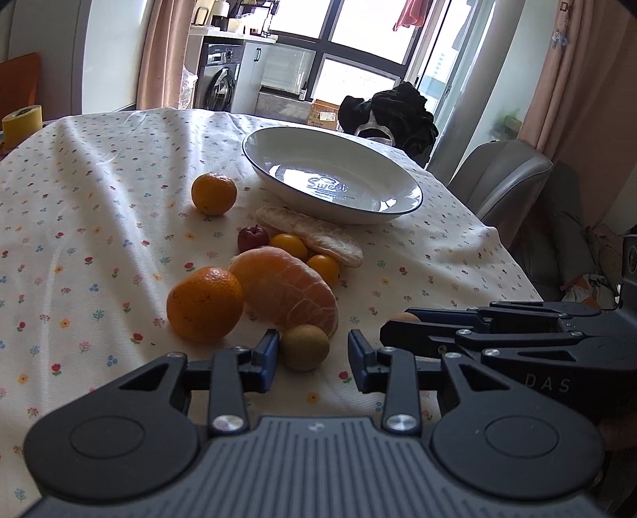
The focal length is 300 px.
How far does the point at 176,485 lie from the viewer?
39 mm

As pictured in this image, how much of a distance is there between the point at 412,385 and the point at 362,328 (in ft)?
0.398

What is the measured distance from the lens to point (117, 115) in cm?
37.8

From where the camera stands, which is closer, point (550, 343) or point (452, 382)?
point (452, 382)

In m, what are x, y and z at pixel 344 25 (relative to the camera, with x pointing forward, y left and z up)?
(1.985, -0.263, 2.142)

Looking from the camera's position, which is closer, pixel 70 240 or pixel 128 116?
pixel 70 240

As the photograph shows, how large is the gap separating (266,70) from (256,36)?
1.356ft

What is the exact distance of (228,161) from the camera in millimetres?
322

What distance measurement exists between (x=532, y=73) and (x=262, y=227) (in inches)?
56.00

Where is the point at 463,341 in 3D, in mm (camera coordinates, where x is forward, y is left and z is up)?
(119, -67, -34)

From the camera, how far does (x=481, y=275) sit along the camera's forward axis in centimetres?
29.2

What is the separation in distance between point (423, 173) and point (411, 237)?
0.821 feet

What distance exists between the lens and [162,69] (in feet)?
2.837

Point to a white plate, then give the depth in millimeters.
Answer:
(278, 151), 336 millimeters

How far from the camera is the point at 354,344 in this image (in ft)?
0.408

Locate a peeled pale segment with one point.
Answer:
(311, 234)

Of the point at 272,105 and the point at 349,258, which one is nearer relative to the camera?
the point at 349,258

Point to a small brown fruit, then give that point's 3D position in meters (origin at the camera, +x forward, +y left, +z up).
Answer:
[304, 346], at (0.152, 0.006, -0.042)

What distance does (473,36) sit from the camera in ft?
3.333

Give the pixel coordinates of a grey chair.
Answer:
[505, 175]

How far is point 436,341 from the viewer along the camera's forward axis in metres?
0.130
